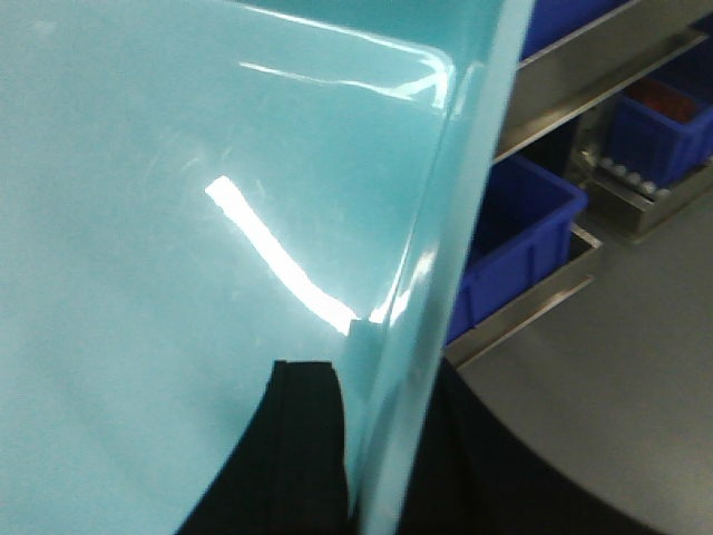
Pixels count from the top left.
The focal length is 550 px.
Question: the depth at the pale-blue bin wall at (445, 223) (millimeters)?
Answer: approx. 104 mm

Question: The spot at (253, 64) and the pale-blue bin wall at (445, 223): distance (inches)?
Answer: approx. 3.9 in

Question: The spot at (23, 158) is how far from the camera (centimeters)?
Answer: approx. 16.7 cm

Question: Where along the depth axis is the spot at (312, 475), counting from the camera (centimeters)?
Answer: approx. 7.7 cm

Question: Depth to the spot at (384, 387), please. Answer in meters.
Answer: approx. 0.113 m

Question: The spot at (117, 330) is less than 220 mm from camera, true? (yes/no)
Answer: yes

